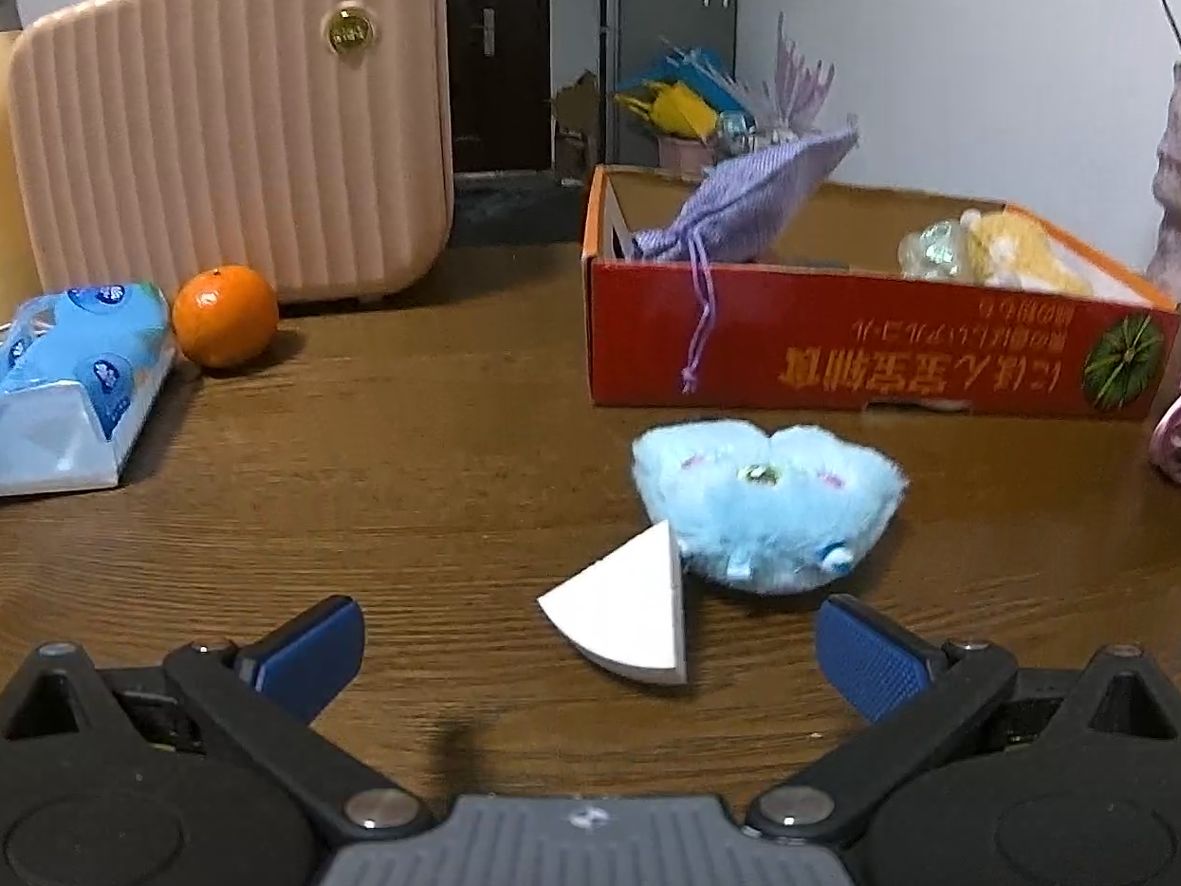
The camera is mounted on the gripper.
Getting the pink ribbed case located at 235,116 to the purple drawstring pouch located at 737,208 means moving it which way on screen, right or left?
right
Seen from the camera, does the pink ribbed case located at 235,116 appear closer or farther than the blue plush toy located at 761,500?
farther
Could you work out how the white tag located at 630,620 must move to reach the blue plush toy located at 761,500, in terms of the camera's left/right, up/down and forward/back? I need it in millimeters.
40 to the right; 30 up; 19 forward
